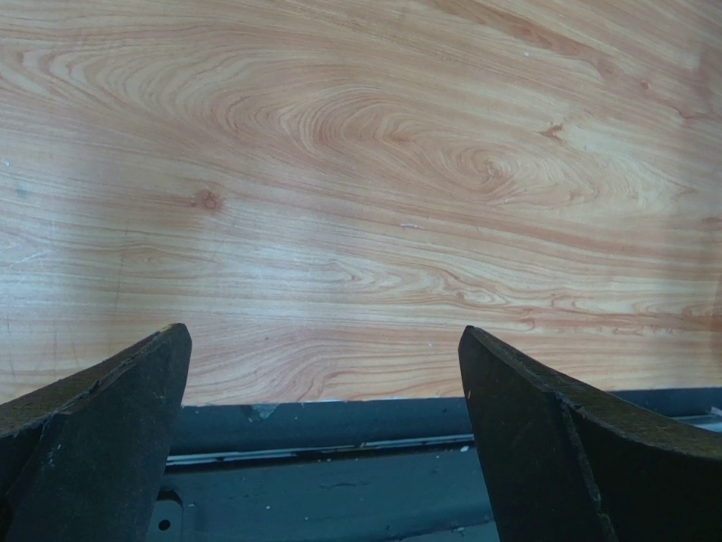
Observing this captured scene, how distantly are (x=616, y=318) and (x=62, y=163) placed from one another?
0.430 meters

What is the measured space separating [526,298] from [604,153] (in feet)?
0.447

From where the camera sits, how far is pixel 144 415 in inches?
4.26

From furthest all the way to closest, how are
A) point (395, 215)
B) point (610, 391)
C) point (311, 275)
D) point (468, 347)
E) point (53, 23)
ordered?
point (610, 391) > point (395, 215) > point (311, 275) > point (53, 23) > point (468, 347)

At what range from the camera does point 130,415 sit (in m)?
0.100

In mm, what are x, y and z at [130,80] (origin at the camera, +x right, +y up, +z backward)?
(-116, 95, -237)

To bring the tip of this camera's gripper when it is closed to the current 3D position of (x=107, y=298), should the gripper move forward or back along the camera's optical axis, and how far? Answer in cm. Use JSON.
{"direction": "forward", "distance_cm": 9.4}

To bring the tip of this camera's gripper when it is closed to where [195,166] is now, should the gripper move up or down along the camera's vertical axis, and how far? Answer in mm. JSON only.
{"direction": "up", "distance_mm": 76}

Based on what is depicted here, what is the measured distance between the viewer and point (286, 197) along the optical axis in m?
0.282

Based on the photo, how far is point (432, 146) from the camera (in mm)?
326

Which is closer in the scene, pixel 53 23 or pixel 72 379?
pixel 72 379

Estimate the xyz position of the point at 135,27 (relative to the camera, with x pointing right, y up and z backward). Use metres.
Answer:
(-0.113, 0.122, -0.236)

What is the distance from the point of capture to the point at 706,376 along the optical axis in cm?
51.1

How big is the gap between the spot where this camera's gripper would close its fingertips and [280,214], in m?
0.148

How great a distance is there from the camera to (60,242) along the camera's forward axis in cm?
23.0

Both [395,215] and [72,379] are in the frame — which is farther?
[395,215]

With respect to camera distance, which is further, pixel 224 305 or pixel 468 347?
pixel 224 305

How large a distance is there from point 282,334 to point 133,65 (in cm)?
16.5

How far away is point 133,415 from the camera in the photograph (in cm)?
10.2

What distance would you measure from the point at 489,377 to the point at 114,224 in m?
0.202

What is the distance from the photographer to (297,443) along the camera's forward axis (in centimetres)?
31.9

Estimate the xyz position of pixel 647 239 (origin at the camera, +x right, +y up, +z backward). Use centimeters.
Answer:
(24.9, 2.8, -44.2)

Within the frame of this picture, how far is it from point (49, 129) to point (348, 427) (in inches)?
9.86

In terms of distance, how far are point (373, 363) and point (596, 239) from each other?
22.1cm

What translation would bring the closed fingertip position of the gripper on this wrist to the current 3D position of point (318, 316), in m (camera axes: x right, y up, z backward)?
(-0.016, -0.008, -0.152)

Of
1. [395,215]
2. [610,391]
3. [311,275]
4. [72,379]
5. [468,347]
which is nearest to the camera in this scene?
[72,379]

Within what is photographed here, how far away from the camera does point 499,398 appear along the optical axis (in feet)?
0.384
